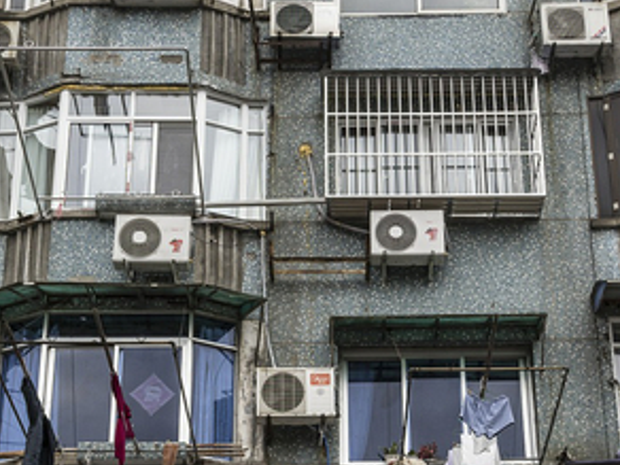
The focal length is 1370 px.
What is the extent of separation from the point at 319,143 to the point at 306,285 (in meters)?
2.06

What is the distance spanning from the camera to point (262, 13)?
1834 centimetres

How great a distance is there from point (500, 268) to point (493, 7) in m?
4.12

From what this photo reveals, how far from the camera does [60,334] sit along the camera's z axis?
52.2 feet

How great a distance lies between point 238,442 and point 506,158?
501 centimetres

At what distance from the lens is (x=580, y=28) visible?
17319mm

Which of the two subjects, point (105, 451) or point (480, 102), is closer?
point (105, 451)

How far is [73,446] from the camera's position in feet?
50.1

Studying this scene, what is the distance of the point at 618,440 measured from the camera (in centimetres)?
1537

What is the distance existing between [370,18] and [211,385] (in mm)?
5685

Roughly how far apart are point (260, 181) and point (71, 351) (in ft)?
10.6

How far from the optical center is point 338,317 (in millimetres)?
15793

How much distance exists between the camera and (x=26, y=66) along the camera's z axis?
17737 millimetres

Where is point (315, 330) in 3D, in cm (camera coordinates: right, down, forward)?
(6, 116, 1615)

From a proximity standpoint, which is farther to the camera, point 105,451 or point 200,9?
point 200,9

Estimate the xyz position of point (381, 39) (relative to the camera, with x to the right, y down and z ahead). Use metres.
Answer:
(0.95, -2.56, 18.20)

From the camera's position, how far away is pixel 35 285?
15401 mm

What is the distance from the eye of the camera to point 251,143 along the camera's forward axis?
57.2 ft

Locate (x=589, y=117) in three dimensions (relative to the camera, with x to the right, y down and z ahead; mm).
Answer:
(3574, -1466, 17450)

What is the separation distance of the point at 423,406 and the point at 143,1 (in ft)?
21.0
